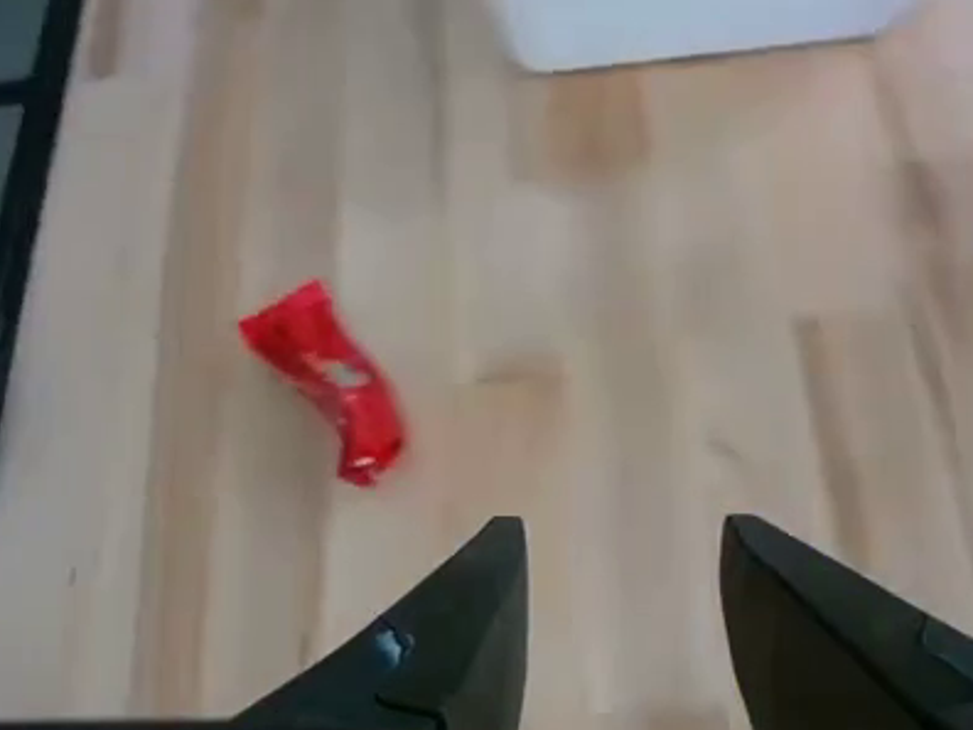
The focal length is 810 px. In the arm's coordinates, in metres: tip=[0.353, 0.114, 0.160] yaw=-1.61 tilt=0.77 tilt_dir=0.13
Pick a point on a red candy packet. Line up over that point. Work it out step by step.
Red candy packet: pixel (296, 337)
Spot straight below the gripper: (686, 675)
Error right in the image ≈ -0.137 m
Error up in the image ≈ 0.120 m
Image right, in the arm's axes = (cos(yaw), sin(yaw)) = (cos(-1.61), sin(-1.61)) = (-0.039, -0.999)
Image up, in the arm's axes = (-sin(yaw), cos(yaw)) = (0.999, -0.039)
Move = error right · image right + error up · image up = -0.137 · (-0.039, -0.999) + 0.120 · (0.999, -0.039) = (0.125, 0.132) m
New position = tip + move = (0.353, 0.114) + (0.125, 0.132) = (0.478, 0.246) m
Length of the move = √(0.125² + 0.132²) = 0.182 m
Already lined up (within 0.02 m)? 0.182 ≥ 0.02, so no
